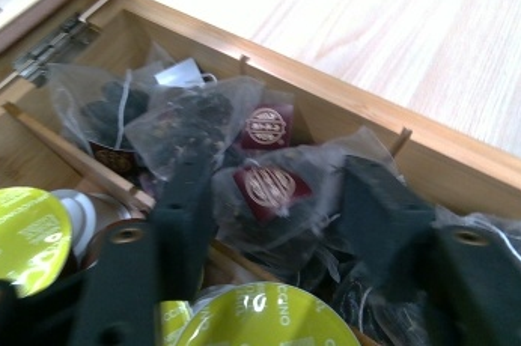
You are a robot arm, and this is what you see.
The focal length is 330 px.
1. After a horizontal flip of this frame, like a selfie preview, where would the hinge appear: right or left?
right
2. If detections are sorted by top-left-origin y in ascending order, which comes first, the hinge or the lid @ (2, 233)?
the hinge
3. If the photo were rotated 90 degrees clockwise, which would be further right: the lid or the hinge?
the hinge
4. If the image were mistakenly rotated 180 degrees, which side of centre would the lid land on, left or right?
right
